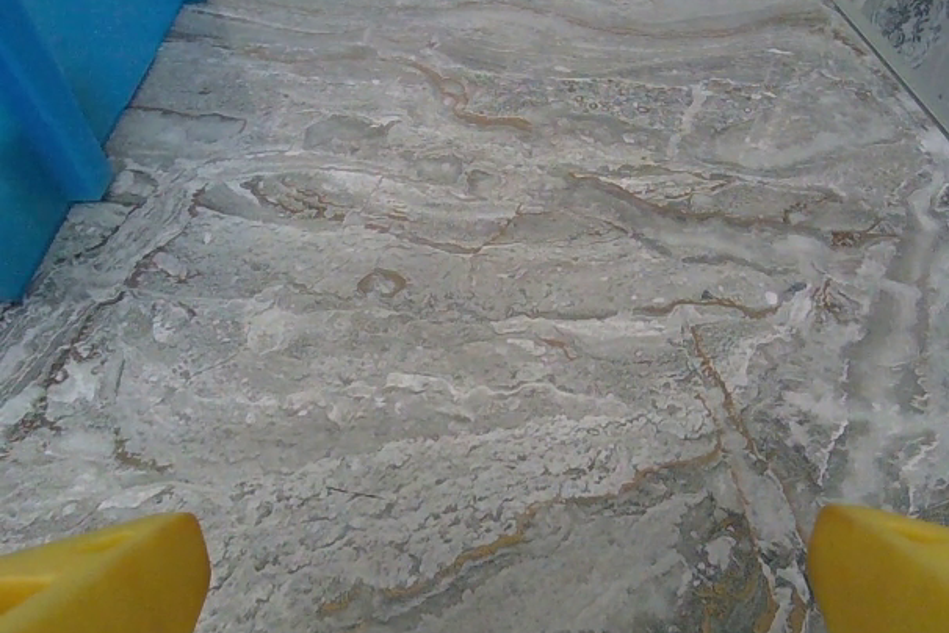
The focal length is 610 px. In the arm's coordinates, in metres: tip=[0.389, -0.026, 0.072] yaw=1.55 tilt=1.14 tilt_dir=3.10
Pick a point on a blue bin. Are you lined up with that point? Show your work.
Blue bin: pixel (91, 2)
Spot straight below the gripper: (498, 625)
Offset right in the image ~ -0.140 m
Offset up in the image ~ 0.181 m
Image right, in the arm's axes = (cos(yaw), sin(yaw)) = (cos(1.55), sin(1.55)) = (0.021, 1.000)
Image up, in the arm's axes = (-sin(yaw), cos(yaw)) = (-1.000, 0.021)
Move = offset right * image right + offset up * image up = -0.140 * (0.021, 1.000) + 0.181 * (-1.000, 0.021) = (-0.184, -0.136) m
Target = tip + move = (0.389, -0.026) + (-0.184, -0.136) = (0.205, -0.162) m
Length of the move = sqrt((-0.184)**2 + (-0.136)**2) = 0.229 m
Lined up (within 0.02 m)? 0.229 >= 0.02, so no
